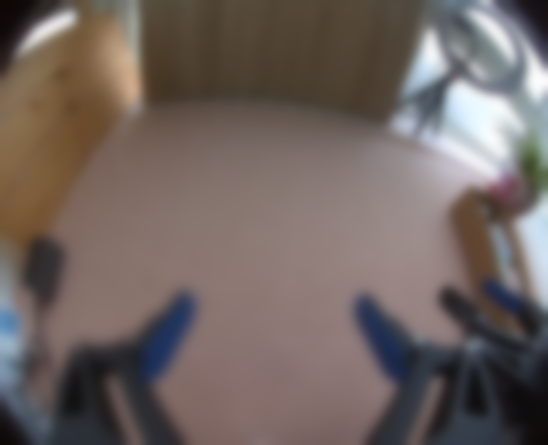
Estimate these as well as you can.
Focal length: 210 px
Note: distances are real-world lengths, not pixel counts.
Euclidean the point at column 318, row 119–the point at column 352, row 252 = 260 millimetres
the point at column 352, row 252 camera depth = 219 millimetres
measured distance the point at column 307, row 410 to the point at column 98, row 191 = 362 millimetres
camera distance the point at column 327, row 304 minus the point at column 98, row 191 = -30 millimetres
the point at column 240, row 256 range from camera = 203 millimetres
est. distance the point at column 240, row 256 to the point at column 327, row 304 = 95 millimetres
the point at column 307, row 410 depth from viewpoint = 139 millimetres
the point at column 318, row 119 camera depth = 343 millimetres
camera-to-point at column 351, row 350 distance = 170 millimetres
